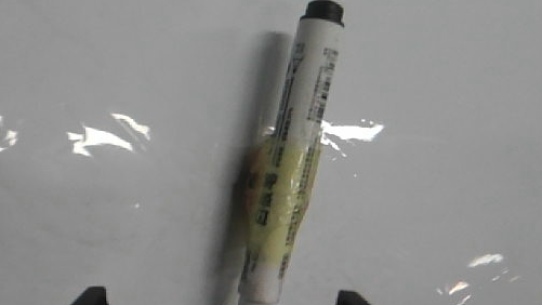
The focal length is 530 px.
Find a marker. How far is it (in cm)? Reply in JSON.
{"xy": [285, 163], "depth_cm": 18.4}
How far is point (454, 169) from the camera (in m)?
0.25
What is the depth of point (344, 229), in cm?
22.7
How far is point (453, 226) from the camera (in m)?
0.26
